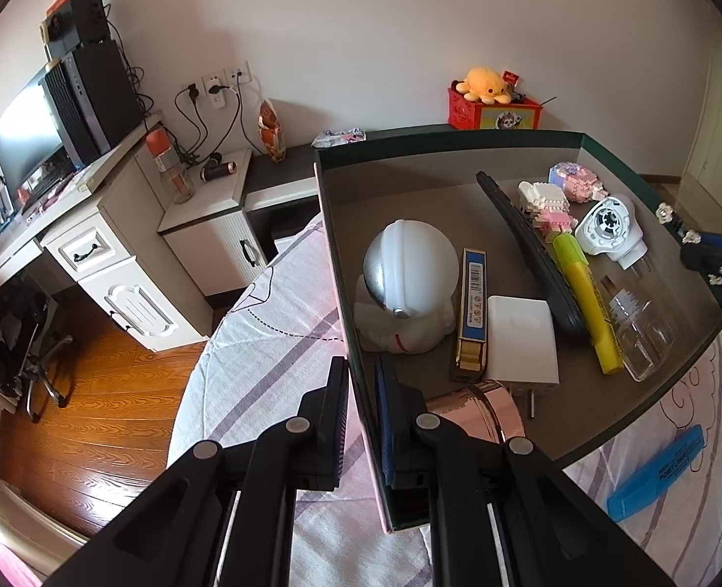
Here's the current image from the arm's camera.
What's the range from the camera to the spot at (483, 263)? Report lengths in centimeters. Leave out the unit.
17.0
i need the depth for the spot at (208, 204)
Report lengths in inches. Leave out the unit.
31.9
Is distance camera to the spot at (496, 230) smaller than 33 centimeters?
Yes.
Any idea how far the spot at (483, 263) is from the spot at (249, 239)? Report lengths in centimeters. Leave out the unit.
85.9
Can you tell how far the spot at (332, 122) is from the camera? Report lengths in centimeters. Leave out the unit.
101.9
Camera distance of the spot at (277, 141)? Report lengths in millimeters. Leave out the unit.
931
